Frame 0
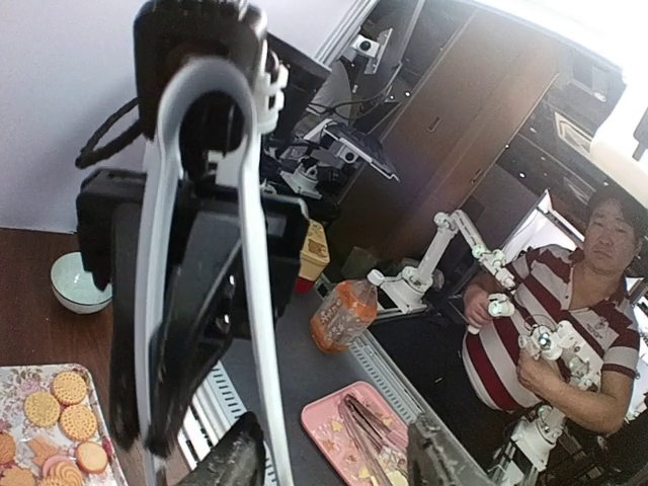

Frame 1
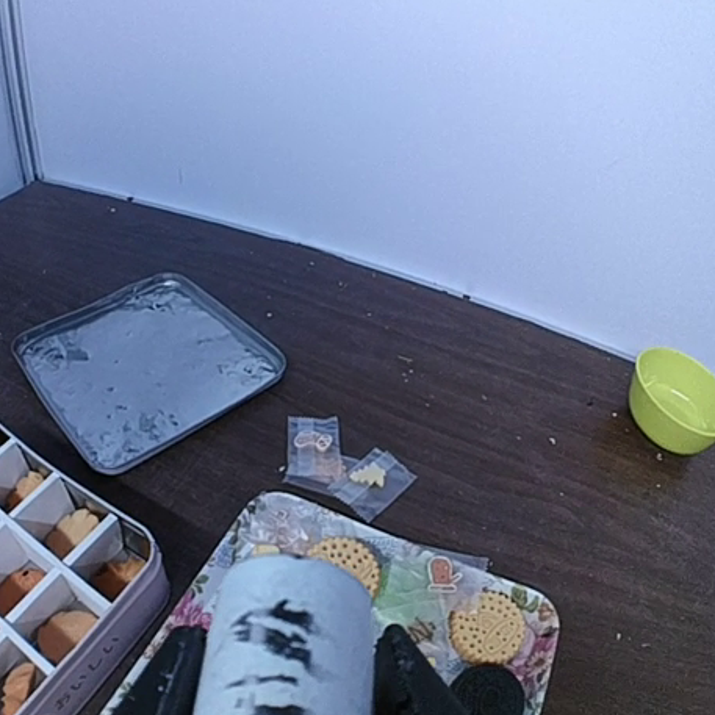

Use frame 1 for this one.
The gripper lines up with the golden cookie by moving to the right.
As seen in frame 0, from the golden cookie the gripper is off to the right.
